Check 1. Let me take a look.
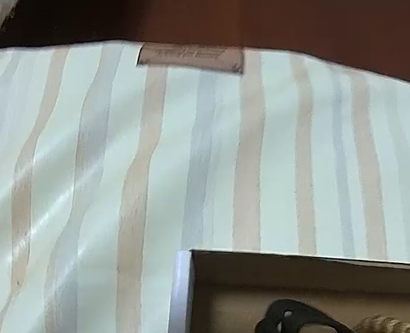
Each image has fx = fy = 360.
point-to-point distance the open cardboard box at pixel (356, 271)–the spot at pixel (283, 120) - 12 cm.
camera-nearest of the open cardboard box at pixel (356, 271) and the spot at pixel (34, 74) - The open cardboard box at pixel (356, 271).
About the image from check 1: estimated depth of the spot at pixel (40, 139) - 22 cm.
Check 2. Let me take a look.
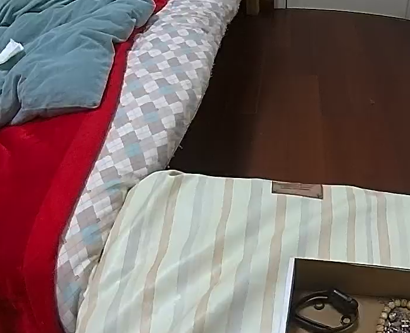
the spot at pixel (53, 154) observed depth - 58 cm.
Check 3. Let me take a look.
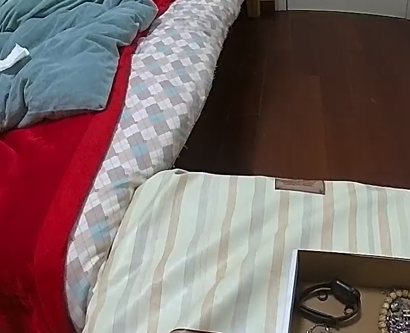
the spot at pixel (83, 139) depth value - 62 cm.
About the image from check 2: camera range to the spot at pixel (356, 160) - 115 cm.
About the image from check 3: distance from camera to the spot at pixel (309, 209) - 48 cm.
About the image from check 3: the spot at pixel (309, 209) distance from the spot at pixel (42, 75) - 60 cm.
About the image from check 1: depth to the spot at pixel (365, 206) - 21 cm.
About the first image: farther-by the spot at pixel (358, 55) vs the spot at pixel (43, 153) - 69 cm.
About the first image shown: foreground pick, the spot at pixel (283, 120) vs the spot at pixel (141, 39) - The spot at pixel (283, 120).
